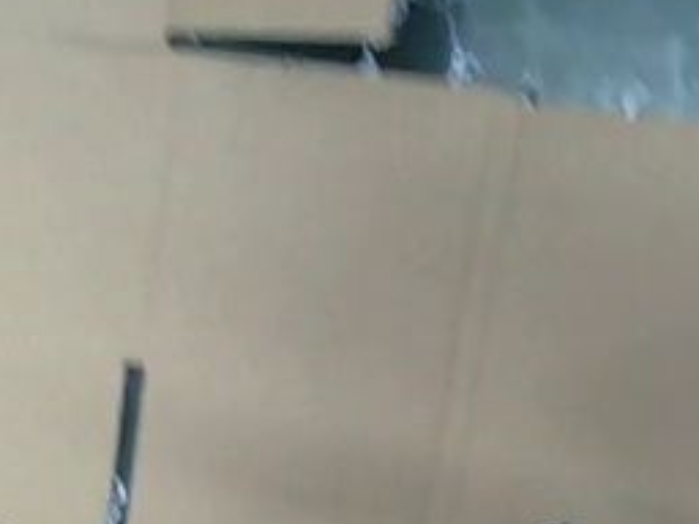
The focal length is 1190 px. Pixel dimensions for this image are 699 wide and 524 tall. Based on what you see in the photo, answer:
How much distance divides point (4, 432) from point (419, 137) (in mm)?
103

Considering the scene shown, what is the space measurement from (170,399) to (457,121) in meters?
0.08

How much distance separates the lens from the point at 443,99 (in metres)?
0.21

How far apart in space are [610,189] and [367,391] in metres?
0.06

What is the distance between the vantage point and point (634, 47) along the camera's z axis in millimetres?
207

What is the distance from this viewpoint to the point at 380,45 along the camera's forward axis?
0.22 m

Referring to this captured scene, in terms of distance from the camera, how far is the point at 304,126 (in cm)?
22.2

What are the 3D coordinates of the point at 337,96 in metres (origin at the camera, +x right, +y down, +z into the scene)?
(-0.002, -0.029, 0.220)

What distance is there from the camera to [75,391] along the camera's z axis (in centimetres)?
23.5

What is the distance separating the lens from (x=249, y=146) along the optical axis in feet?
0.74

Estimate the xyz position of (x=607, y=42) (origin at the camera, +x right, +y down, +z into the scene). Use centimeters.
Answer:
(4.4, -3.7, 20.8)

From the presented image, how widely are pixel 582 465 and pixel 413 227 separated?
5.2 cm

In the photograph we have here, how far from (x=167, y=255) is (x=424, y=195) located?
51 millimetres

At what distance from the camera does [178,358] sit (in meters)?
0.23

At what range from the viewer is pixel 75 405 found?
23.5cm

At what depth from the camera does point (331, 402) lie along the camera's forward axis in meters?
0.22

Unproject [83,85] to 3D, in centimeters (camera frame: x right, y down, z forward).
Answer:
(-5.2, -3.3, 23.4)
